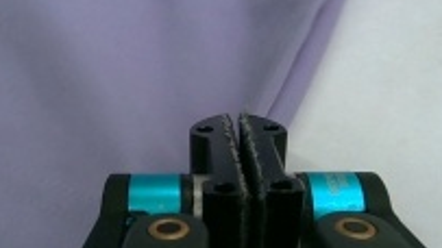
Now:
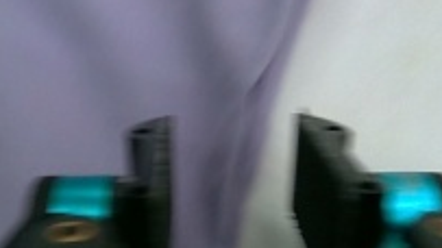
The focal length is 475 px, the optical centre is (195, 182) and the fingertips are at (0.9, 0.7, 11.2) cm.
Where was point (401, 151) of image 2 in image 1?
[433, 126]
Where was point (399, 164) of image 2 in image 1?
[425, 143]
